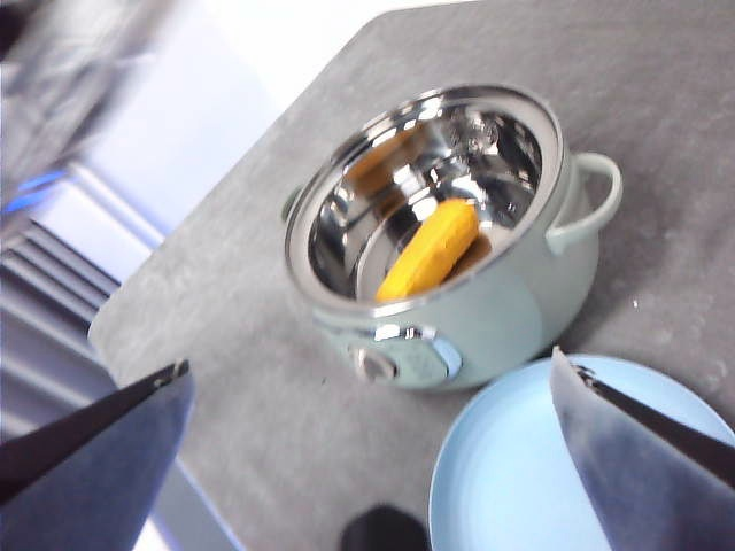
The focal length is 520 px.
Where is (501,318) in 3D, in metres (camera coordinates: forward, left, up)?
(0.359, -0.086, -0.031)

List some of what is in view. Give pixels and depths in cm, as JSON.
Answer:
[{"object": "steamer", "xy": [517, 311], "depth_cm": 36.2}, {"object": "yellow-orange corn", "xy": [433, 246], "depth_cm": 42.5}]

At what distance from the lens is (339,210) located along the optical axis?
1.559 feet

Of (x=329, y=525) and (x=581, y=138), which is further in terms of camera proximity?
(x=581, y=138)

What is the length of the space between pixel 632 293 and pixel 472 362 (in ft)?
0.489

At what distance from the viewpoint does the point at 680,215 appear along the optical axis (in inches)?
17.38

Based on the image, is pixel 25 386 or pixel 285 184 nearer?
pixel 285 184

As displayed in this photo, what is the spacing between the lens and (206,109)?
139.6cm

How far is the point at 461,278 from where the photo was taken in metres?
0.334

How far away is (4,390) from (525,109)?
151.1cm

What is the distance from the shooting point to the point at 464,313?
0.349 meters

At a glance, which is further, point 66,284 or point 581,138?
point 66,284

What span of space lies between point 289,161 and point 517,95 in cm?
49.0

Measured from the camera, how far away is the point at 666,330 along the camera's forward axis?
1.273 feet

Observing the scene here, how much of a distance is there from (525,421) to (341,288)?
18.3 centimetres

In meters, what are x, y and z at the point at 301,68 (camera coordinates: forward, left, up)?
(1.290, 0.187, 0.511)

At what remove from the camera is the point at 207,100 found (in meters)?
1.384

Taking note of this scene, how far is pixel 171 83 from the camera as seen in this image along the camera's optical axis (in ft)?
4.362
